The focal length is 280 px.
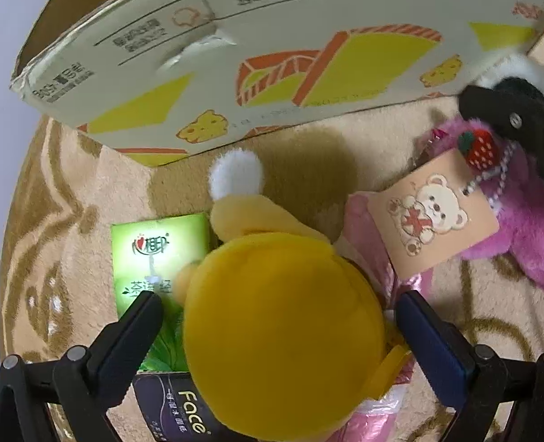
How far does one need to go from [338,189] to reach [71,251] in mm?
188

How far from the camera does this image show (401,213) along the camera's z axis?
11.0 cm

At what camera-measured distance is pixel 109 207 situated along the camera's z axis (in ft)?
0.548

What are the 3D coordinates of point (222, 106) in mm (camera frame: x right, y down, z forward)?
(-22, -51, 115)

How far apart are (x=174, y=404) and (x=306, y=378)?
79 millimetres

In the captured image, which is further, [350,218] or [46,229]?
[46,229]

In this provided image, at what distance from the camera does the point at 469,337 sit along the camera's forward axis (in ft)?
0.368

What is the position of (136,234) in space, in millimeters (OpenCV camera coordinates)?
(-64, 7, 121)

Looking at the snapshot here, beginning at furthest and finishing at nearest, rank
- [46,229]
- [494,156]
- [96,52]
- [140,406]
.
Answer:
[46,229], [140,406], [494,156], [96,52]

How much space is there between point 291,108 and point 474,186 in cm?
9.2

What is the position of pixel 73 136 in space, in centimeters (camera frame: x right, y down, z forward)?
(-18.7, -7.7, 20.2)

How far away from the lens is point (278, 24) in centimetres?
7.2

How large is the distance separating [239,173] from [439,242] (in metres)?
0.107

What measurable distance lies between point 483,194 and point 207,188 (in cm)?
13.9

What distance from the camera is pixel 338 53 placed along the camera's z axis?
0.091 meters

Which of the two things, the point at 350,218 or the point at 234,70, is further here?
the point at 350,218

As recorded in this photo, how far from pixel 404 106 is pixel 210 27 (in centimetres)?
11.9

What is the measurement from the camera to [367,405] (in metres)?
0.106

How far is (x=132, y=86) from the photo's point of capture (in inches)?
3.31

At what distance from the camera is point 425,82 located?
0.116 m

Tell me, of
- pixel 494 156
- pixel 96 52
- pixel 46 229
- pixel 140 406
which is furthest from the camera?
pixel 46 229

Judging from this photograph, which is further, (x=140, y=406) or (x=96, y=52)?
(x=140, y=406)

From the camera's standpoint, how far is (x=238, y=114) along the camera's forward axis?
0.411 feet
